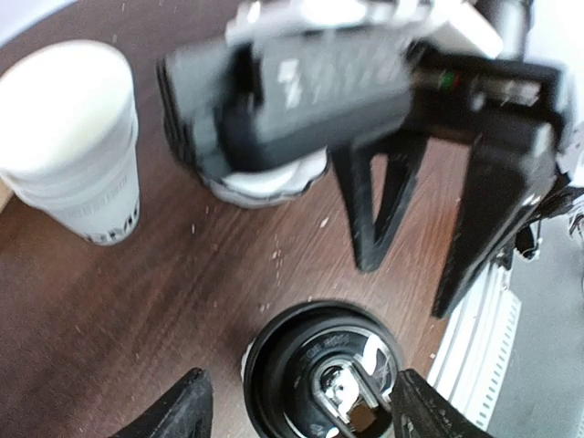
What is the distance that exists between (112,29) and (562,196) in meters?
0.622

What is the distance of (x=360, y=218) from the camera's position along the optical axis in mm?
137

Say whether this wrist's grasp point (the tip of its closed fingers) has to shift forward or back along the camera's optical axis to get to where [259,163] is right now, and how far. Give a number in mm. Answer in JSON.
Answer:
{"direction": "back", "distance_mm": 44}

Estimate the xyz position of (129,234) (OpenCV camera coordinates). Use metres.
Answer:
(-0.146, 0.005, 0.234)

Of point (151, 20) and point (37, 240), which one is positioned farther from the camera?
point (151, 20)

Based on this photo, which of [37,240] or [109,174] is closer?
[109,174]

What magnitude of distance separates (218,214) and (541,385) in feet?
1.677

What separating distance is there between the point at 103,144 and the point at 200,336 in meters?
0.166

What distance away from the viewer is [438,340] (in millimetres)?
296

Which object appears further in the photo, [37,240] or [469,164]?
[37,240]

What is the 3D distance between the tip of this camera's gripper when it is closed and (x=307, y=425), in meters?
0.043

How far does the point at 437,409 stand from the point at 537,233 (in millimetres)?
527

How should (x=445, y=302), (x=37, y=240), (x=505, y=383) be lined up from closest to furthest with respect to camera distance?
(x=445, y=302) < (x=37, y=240) < (x=505, y=383)

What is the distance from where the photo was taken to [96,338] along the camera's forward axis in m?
0.196

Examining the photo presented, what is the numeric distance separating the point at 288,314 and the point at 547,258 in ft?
1.743

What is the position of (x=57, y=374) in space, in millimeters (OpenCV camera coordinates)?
(-194, 117, 173)

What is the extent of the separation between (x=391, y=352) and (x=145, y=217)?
220mm

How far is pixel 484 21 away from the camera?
6.9cm

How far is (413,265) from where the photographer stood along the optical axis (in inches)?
12.54

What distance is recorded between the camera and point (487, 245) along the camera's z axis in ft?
0.294

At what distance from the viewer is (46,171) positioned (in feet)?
0.328

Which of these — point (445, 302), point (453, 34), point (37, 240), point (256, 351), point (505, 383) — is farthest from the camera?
point (505, 383)

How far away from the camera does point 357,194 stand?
0.429 feet

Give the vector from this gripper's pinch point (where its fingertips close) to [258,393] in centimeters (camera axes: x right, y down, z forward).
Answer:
(-2.0, 2.2, 3.1)

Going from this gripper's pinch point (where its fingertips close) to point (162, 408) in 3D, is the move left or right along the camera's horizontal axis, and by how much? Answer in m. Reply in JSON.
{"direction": "left", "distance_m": 0.037}

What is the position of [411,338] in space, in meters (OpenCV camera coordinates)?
(0.113, 0.113, 0.286)

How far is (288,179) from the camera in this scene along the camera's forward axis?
26.6 cm
